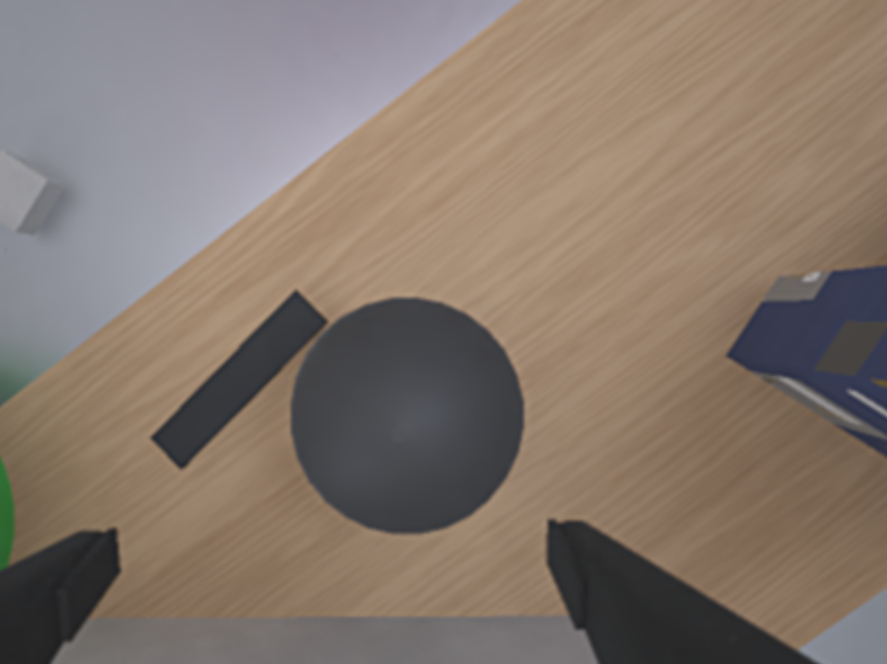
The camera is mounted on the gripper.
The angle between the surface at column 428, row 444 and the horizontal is 12°.
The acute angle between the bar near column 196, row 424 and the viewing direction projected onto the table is 43°.
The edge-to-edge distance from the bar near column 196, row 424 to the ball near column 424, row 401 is 17 mm.
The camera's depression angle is 88°.
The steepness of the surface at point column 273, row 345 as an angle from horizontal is 0°.
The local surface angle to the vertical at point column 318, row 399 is 48°.
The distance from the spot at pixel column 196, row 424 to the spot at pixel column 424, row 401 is 114 mm.
